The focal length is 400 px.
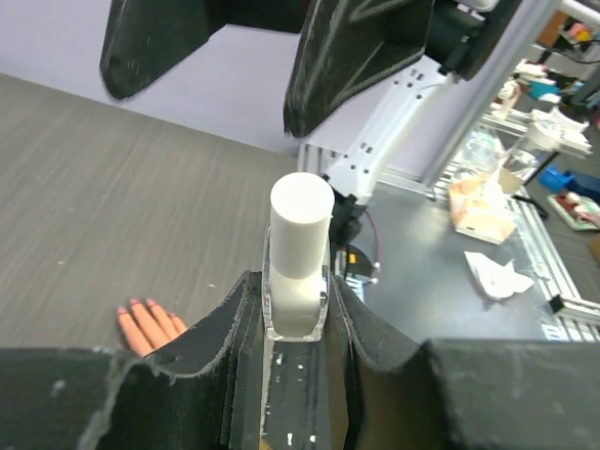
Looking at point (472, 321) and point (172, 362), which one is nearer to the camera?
point (172, 362)

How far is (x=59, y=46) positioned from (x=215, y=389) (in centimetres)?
86.9

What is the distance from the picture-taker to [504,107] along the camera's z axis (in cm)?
122.8

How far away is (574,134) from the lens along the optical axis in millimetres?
1218

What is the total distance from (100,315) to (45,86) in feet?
1.680

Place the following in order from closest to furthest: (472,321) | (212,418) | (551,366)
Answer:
(551,366) < (212,418) < (472,321)

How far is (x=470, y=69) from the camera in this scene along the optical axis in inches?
17.84

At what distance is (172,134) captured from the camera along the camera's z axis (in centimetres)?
75.9

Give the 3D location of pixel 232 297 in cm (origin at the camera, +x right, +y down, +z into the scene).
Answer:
(-1.9, 2.1, 11.6)

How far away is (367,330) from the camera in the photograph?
88mm

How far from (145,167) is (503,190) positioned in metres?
0.758

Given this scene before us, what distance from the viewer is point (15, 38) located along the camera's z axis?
2.389 ft

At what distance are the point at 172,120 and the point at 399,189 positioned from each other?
1.614ft

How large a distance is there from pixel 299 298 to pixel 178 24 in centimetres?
10.6

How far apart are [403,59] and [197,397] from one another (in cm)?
14.0

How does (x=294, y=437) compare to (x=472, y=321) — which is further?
(x=472, y=321)

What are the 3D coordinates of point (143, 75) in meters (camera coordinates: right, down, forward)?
(-0.052, -0.050, 0.133)

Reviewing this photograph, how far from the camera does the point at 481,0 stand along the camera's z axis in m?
0.387

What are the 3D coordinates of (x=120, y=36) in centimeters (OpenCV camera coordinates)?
(-5.4, -5.6, 12.0)

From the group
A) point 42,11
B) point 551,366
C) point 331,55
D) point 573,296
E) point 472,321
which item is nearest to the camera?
point 551,366

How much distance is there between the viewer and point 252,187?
0.721 meters

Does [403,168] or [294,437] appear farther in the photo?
[403,168]

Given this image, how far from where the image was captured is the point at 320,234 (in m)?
0.102
